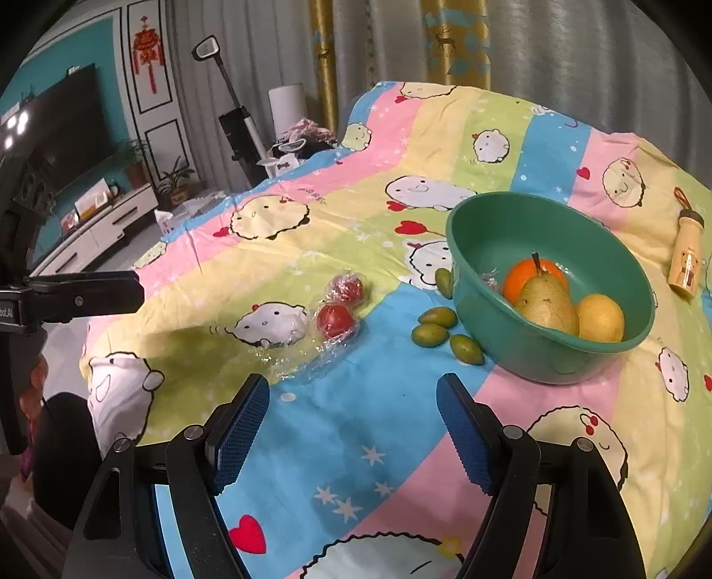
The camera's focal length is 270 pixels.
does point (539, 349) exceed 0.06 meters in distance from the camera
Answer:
yes
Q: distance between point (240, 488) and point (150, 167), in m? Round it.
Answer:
It's about 2.52 meters.
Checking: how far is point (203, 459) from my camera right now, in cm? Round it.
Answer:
Looks like 6 centimeters.
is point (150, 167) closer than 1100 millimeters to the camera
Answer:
no
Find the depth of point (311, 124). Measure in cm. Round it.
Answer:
That's 77 centimeters.
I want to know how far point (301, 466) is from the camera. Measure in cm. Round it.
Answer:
Maybe 15 centimeters.
